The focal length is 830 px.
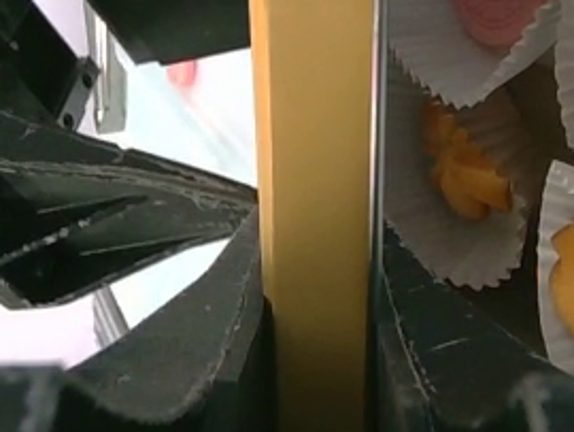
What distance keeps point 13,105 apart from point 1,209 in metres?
0.043

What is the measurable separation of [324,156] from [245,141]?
371 mm

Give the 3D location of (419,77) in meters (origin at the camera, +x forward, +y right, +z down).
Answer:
(0.231, 0.038, -0.039)

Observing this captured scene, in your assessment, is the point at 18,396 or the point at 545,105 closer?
the point at 18,396

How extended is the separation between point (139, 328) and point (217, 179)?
135 millimetres

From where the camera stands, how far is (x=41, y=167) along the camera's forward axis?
21.3cm

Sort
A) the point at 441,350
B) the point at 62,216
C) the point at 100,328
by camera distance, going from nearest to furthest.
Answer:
the point at 441,350
the point at 62,216
the point at 100,328

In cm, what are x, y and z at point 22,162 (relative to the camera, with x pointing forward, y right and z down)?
(21.1, -6.6, -1.4)

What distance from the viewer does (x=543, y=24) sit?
19.1 cm

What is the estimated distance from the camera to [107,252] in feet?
0.810

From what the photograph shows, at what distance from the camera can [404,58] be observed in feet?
0.792

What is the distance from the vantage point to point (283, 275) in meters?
0.095

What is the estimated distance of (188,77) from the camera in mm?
530

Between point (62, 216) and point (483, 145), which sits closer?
point (483, 145)

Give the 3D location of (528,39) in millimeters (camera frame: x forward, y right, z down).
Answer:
(193, 58, -42)

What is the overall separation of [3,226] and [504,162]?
0.137m

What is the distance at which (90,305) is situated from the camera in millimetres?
1032

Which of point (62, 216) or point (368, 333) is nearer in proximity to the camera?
point (368, 333)

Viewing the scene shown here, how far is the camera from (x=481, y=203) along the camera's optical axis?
0.248 metres

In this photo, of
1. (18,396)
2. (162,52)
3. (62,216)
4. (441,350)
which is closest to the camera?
(18,396)

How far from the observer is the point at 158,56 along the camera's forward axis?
312mm

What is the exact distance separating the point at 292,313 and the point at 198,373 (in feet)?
0.069

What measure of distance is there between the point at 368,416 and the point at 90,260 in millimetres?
162
